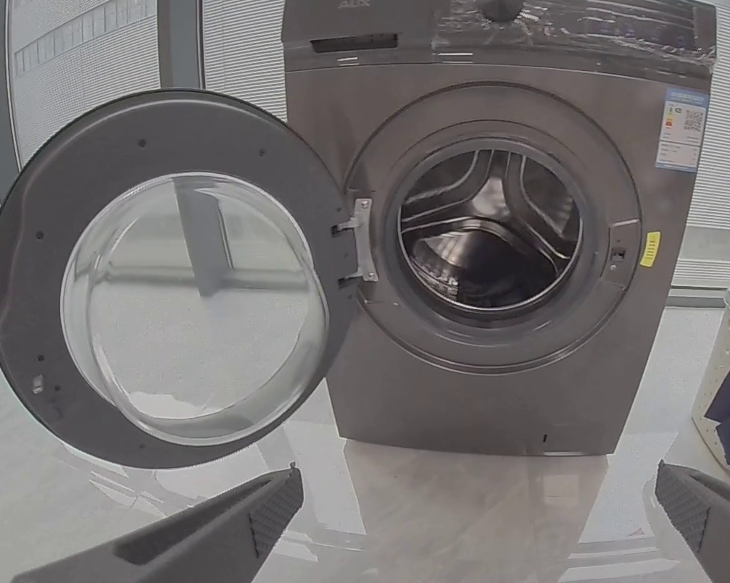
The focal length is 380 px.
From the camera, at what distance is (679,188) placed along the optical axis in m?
0.381

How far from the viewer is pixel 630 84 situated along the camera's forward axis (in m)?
0.350

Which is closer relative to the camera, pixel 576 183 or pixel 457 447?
pixel 576 183

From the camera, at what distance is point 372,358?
2.196 feet

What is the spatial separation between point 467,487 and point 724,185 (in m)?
1.348

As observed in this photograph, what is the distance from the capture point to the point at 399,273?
583 millimetres

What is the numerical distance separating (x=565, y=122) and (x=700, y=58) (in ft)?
0.663

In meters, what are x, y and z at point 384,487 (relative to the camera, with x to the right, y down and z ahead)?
(0.023, 0.383, 0.700)

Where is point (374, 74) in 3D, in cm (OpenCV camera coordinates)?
(0.0, -28.0, 45.4)

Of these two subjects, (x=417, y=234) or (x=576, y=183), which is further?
(x=417, y=234)

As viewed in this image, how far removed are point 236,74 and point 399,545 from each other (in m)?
1.488

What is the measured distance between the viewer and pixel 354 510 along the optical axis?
663mm

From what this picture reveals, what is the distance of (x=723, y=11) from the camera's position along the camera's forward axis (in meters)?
0.662

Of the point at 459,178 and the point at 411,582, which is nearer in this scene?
the point at 411,582

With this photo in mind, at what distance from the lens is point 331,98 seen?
0.487 m

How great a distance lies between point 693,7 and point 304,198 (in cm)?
55.6

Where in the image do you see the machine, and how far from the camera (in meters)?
[494, 212], 0.740 meters

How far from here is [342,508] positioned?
669mm
